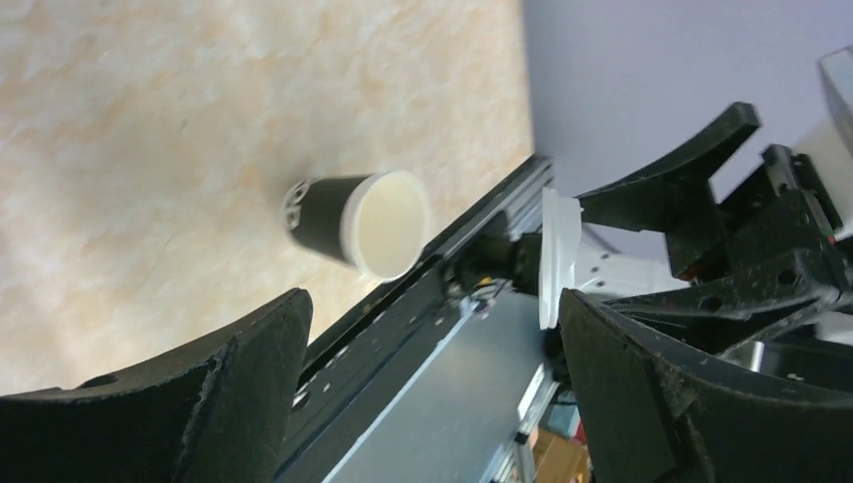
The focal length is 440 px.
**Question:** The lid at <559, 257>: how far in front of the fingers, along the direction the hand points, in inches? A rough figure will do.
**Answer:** Approximately 3 inches.

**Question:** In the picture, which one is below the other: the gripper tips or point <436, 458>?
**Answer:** Point <436, 458>.

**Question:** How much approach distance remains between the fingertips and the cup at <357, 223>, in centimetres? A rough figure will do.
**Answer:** Approximately 13 centimetres.

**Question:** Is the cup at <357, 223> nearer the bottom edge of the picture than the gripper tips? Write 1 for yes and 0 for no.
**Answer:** 0.

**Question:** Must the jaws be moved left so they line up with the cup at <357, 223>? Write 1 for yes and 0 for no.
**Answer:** 1

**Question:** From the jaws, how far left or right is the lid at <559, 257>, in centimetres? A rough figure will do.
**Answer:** Right: 7 centimetres.

